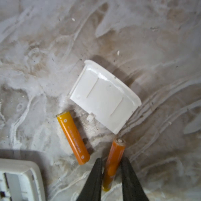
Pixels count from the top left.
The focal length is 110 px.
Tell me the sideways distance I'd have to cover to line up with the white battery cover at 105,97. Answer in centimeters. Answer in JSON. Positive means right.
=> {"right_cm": -0.4}
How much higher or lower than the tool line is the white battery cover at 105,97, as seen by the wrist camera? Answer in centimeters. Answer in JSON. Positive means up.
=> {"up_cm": 4.9}
